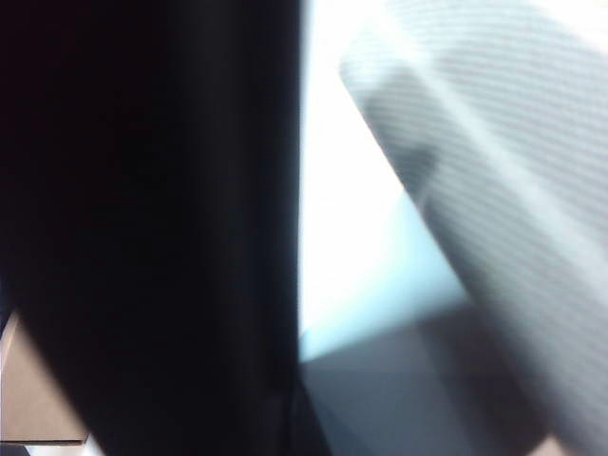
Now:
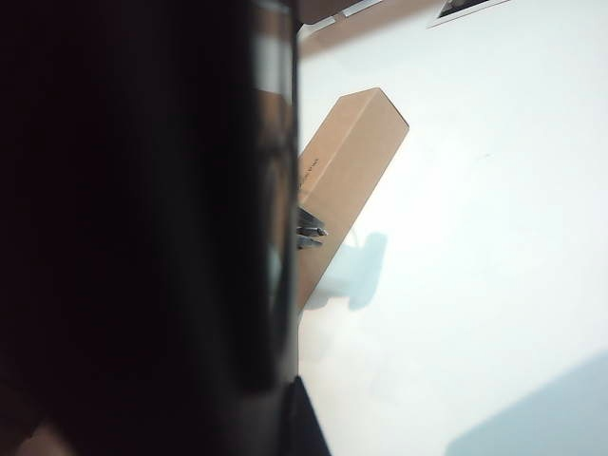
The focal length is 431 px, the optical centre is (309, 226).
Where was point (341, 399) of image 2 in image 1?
out of view
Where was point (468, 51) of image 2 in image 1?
out of view
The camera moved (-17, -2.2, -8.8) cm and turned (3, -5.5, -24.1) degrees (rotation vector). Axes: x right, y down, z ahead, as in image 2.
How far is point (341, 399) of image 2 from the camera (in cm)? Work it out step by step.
Same point in image 1: out of view, so can't triangulate
Depth by eye ≈ 33.9 cm
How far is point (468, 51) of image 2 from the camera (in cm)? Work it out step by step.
Same point in image 1: out of view, so can't triangulate
Depth by eye ≈ 53.1 cm
